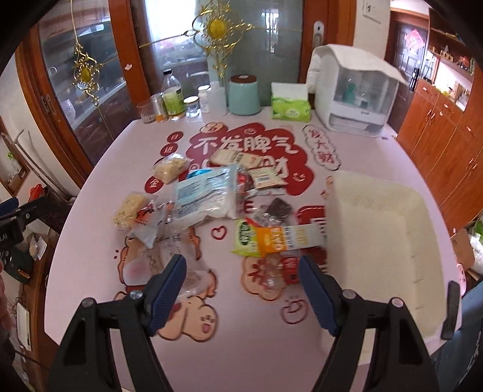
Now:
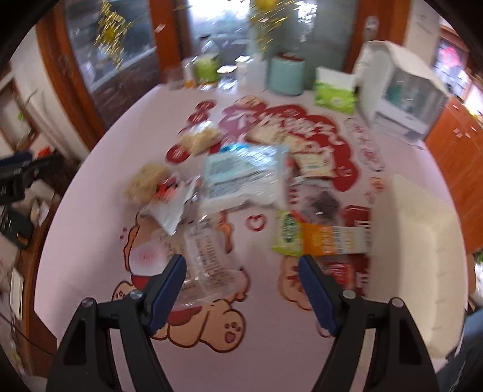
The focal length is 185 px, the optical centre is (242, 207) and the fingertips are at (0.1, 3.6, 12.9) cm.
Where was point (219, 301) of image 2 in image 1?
[193, 297]
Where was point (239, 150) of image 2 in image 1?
[202, 175]
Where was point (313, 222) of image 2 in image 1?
[267, 226]
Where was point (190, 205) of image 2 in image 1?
[165, 225]
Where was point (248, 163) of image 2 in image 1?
[207, 185]
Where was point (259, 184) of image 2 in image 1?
[214, 201]
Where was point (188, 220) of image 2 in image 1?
[164, 237]
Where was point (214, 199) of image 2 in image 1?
[182, 218]
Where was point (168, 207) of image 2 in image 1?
[146, 228]
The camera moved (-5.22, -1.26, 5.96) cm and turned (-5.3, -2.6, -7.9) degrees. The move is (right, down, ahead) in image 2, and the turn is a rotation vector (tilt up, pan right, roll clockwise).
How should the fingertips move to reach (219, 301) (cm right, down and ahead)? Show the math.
Match in image 1: (193, 297)
Lens distortion: too large to triangulate
Depth by eye ~ 22.1 cm
Right of the camera ~ -3.0 cm
Down from the camera ~ 12.4 cm
From the fingertips = (right, down, depth) - fingertips = (-3.0, 12.4, 22.1) - (0.1, 3.6, 12.9) = (-3.1, 8.8, 9.2) cm
Between the fingers? no
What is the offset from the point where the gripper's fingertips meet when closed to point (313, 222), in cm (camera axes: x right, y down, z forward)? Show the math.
Match in image 1: (267, 226)
Lens distortion: too large to triangulate
Depth by eye ~ 26.5 cm
Right of the camera ~ 10.8 cm
Down from the camera ~ 2.3 cm
From the fingertips = (right, down, depth) - fingertips = (10.8, 2.3, 26.5) - (0.1, 3.6, 12.9) = (10.7, -1.3, 13.6) cm
Between the fingers? no
